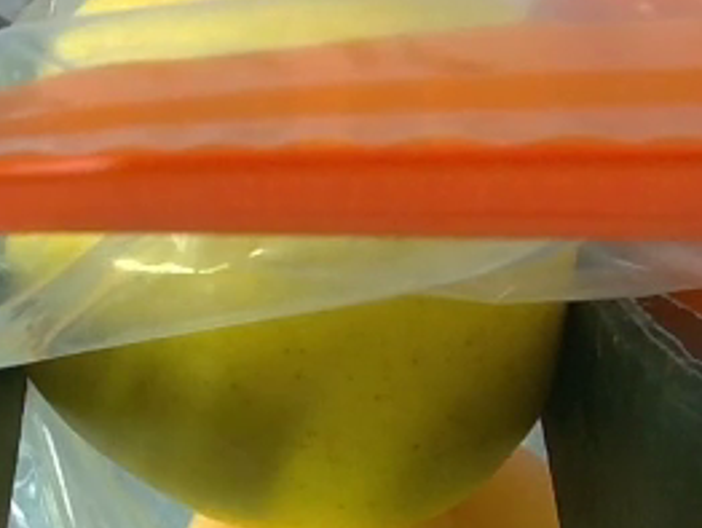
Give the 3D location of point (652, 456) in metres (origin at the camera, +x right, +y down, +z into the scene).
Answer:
(0.028, 0.017, 0.101)

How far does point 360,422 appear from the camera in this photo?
0.363 feet

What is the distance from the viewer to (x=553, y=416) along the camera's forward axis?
0.137 metres

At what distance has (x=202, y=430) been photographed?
11.1 centimetres

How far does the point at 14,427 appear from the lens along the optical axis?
130 millimetres

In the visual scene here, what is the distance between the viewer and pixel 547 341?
123mm

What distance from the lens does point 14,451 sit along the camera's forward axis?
13.0 cm

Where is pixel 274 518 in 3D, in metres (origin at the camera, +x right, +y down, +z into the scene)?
(-0.009, 0.027, 0.119)

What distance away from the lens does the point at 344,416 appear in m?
0.110

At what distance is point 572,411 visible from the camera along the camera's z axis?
12.9cm

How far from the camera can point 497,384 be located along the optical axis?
0.382ft
